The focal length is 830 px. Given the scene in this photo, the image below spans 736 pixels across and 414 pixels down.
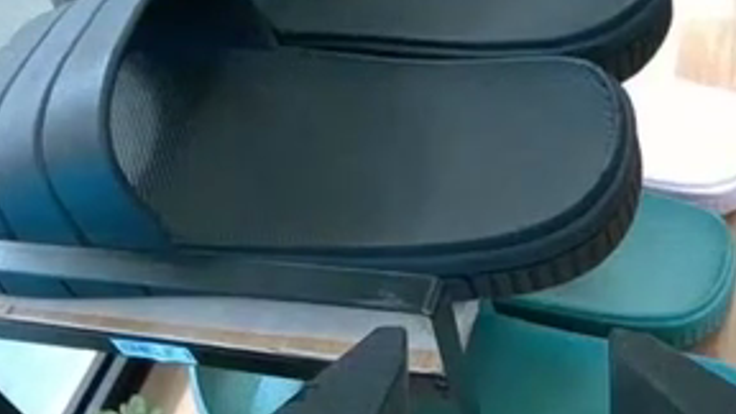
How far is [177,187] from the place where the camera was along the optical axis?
24.2cm

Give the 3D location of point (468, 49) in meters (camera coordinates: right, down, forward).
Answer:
(0.033, -0.051, 0.266)

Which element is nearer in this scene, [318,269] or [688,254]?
[318,269]

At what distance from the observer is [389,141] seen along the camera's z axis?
0.782ft

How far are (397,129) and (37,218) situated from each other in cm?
10.2

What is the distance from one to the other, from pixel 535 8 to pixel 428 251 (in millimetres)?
105

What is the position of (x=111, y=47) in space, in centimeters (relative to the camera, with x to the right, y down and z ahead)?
(-6.9, -4.3, 23.3)

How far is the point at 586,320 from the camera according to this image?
347 millimetres

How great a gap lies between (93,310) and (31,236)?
0.105ft

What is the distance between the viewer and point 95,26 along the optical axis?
9.67 inches

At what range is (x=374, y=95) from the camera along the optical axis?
256 millimetres

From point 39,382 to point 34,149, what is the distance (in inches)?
6.98

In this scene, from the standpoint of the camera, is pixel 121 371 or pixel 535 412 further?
pixel 121 371

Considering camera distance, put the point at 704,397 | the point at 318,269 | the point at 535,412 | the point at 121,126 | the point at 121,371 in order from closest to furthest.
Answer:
the point at 704,397 → the point at 318,269 → the point at 121,126 → the point at 535,412 → the point at 121,371

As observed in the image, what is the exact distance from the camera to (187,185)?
0.242 meters

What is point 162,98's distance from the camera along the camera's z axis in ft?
0.894

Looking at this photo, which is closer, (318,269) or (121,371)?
(318,269)

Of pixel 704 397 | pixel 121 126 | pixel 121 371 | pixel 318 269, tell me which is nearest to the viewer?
pixel 704 397

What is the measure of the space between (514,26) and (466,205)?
79 mm

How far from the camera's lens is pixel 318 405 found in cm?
8.1

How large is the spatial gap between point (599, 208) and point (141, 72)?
157 millimetres

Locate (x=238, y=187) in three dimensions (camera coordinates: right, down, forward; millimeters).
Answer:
(-36, -5, 238)

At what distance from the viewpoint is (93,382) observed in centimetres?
39.7
